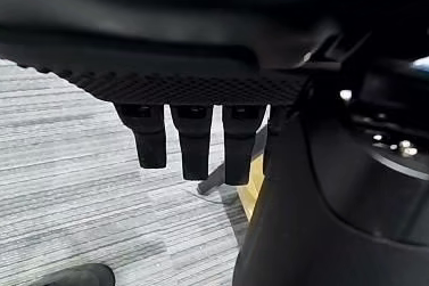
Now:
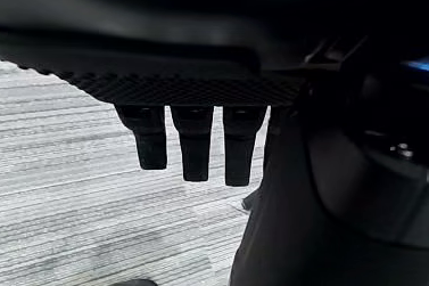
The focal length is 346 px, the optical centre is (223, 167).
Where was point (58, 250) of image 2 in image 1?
[6, 235]
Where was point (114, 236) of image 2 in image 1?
[66, 221]
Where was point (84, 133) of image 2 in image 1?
[33, 117]
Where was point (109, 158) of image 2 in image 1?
[60, 143]
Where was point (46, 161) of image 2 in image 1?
out of view
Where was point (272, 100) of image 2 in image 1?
on the gripper
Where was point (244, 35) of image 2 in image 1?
on the gripper
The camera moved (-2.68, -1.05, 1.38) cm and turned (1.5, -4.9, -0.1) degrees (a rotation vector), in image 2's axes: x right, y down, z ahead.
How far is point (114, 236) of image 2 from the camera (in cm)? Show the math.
Same point in image 1: (66, 221)
Lens distortion: small
With the camera's turn undone = (66, 221) rotated by (-1.5, 4.9, 0.1) degrees = (100, 228)
Disparity in x = 100 - 114 = -14 px
Pixels from centre = 100 - 223 = -123 px
Depth = (focal length · move right - pixels from centre · move ahead) / disparity = (346 · (-2.68) - (-123) · 1.38) / (-14) = (-927.28 - (-169.74)) / (-14) = -757.54 / (-14) = 54.1 cm
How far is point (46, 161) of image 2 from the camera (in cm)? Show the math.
Same point in image 1: out of view, so can't triangulate
Estimated depth ≈ 53.6 cm
